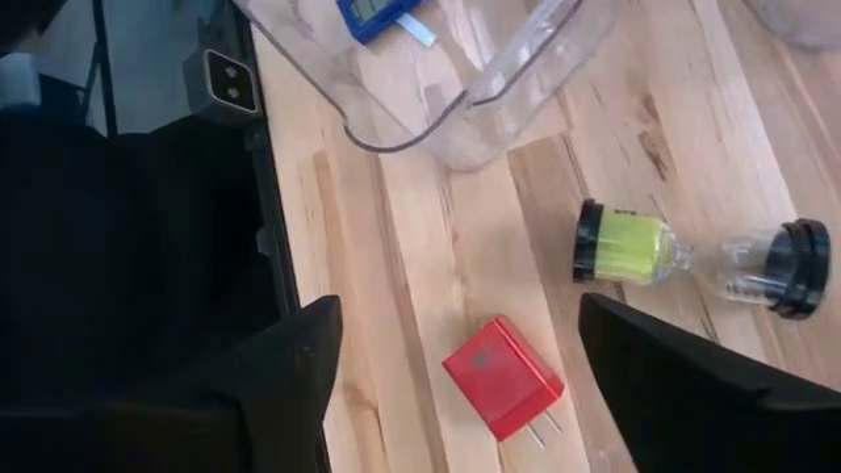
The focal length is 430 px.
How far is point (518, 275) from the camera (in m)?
0.263
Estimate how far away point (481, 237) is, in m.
0.273
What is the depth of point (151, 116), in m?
1.638
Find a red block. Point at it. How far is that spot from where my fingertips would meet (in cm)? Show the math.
Where the fingertips would meet: at (470, 309), depth ≈ 10.9 cm
Red block: at (506, 380), depth ≈ 23.3 cm
Ahead = object depth − fingertip depth = 23.3 − 10.9 = 12.4 cm
Right of the fingertips ≈ 3.2 cm
Down from the fingertips ≈ 6.0 cm
Straight-line distance = √(ahead² + right² + down²) = √(12.4² + 3.2² + 6.0²) = 14.1 cm
